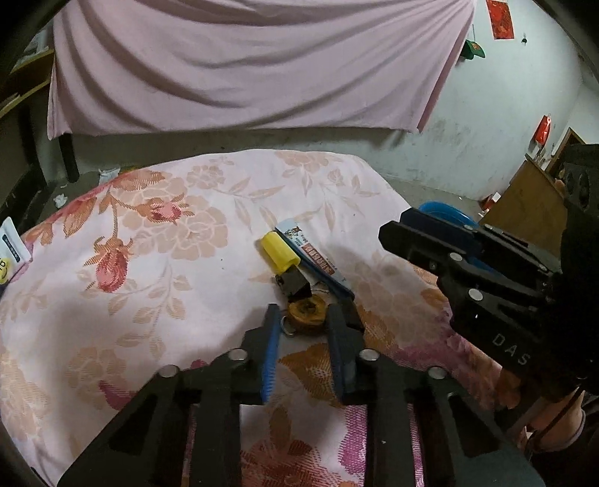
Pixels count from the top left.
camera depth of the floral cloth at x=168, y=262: 129 mm.
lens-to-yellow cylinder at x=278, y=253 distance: 156 mm.
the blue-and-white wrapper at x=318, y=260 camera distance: 167 mm.
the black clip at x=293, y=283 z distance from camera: 137 mm.
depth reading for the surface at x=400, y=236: 122 mm.
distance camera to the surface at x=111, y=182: 149 mm.
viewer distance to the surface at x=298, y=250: 167 mm.
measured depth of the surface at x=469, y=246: 112 mm.
